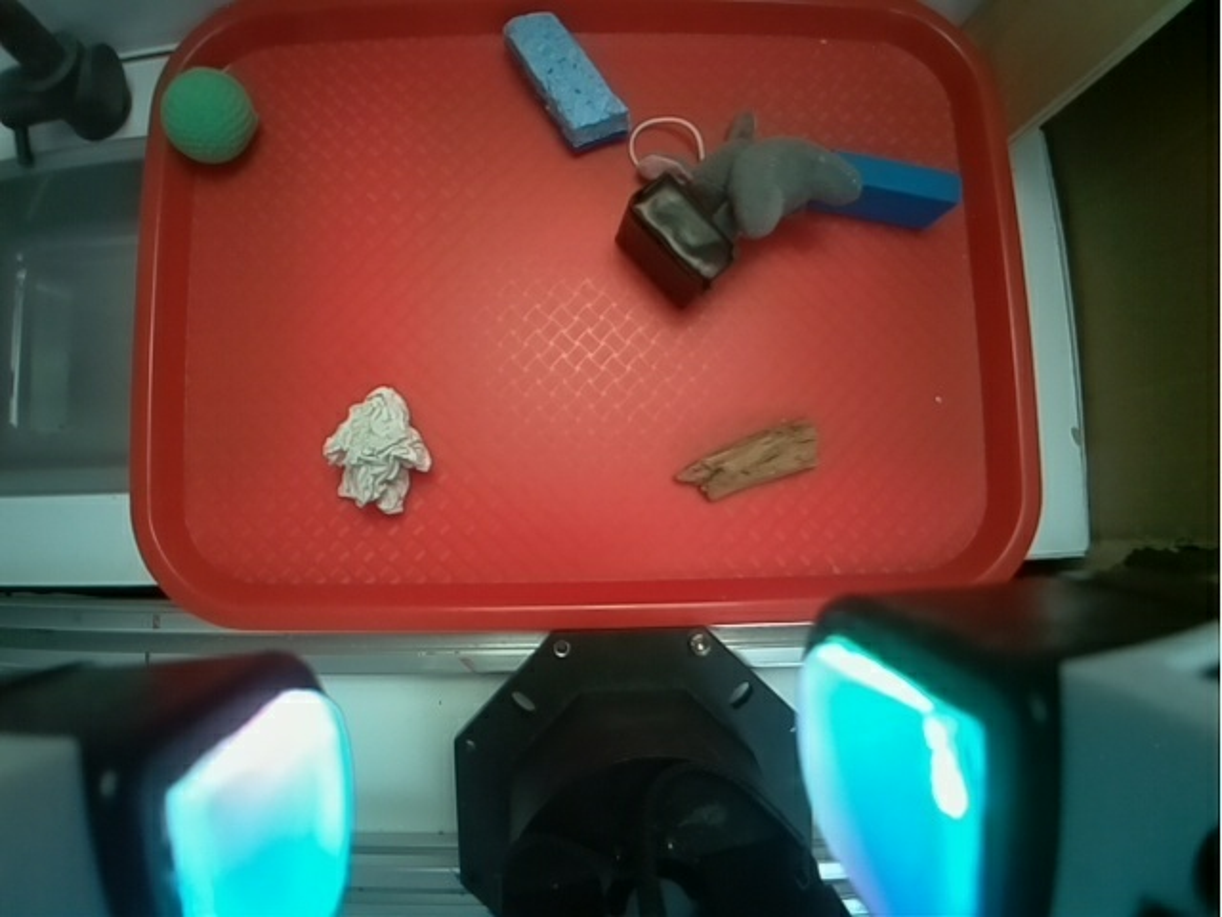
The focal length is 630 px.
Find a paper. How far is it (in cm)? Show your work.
Location: (377, 449)
Endpoints: (349, 499), (407, 407)
Apparent span = sqrt((407 - 349)**2 + (499 - 407)**2) = 109 px
True span ~ 4.6 cm
Depth = focal length * true span / apparent span = 630 * 4.6 / 109 = 26.6 cm
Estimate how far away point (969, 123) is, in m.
0.29
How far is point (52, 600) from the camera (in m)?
0.27
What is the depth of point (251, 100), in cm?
28.9
